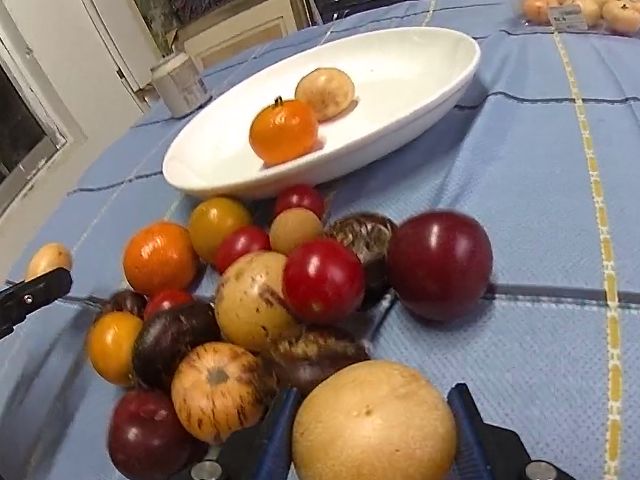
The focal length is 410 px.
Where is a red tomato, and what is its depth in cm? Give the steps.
Pixel: (324, 284)
Edges: (324, 238), (324, 323)
Span in the image = 323 - 238 = 85 px
Actual span ≈ 3.1 cm
Distance = focal length * actual span / span in the image = 410 * 3.1 / 85 = 15.0 cm
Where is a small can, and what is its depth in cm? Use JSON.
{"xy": [178, 76], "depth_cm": 44.8}
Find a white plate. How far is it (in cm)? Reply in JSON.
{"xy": [409, 76], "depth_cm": 30.5}
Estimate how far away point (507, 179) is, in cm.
19.9
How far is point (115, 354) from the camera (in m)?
0.17
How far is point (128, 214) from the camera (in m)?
0.34
